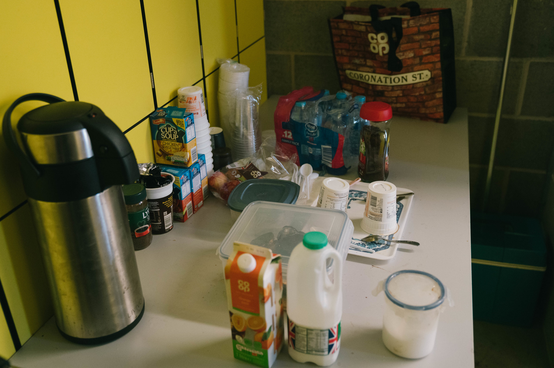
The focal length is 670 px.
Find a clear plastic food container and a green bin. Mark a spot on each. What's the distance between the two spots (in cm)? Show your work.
Clear plastic food container: at (287, 228), depth: about 140.3 cm
Green bin: at (506, 268), depth: about 200.8 cm
Gap in the image plane: about 68.5 cm
Depth gap = 200.8 - 140.3 = 60.5 cm
Distance = sqrt(gap in the image plane^2 + depth gap^2) = sqrt(68.5^2 + 60.5^2) = 91.4 cm
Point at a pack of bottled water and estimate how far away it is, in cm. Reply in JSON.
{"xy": [321, 128], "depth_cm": 173.3}
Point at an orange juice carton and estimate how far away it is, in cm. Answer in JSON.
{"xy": [255, 303], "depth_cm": 112.8}
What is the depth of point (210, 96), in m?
1.88
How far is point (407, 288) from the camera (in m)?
1.19
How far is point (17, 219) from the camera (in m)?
1.23
